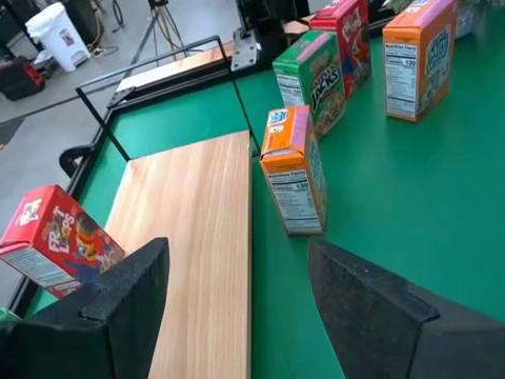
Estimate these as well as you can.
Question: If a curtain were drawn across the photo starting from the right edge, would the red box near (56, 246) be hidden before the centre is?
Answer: no

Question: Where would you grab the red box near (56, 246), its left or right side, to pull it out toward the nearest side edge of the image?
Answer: left

